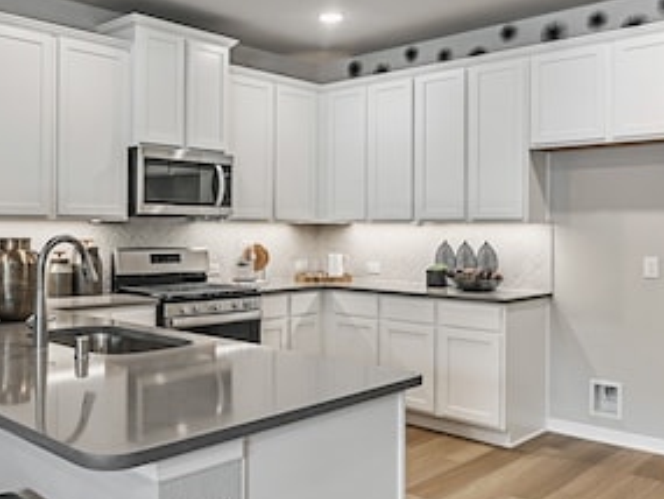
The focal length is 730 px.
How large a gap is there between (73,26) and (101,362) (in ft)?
9.89

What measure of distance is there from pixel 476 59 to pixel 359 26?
0.84 meters

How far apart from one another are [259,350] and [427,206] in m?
2.93

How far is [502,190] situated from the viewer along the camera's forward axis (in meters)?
4.71

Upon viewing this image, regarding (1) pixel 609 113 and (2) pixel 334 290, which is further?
(2) pixel 334 290

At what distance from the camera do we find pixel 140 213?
14.2 ft

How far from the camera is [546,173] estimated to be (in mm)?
4789

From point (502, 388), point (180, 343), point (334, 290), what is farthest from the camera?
point (334, 290)

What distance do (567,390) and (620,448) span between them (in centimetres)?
46

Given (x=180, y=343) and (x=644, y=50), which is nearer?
(x=180, y=343)

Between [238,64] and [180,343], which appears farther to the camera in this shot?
[238,64]

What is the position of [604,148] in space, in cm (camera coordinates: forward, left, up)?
(459, -166, 63)

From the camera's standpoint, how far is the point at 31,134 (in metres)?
3.86

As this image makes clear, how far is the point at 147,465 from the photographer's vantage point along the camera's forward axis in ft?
4.64

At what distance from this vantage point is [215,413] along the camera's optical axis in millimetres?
1597

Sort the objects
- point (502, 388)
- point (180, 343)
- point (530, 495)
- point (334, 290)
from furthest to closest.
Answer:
point (334, 290)
point (502, 388)
point (530, 495)
point (180, 343)

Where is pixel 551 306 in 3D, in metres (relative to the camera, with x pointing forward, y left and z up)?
(4.87, -1.41, -0.37)

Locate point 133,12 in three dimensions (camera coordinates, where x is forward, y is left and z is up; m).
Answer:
(4.59, 1.29, 1.53)

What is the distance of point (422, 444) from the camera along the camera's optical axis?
4.60 meters

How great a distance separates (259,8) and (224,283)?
1.89 m

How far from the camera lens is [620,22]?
4.47 metres

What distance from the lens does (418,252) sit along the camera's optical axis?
552cm

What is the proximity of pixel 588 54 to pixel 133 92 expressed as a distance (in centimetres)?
269
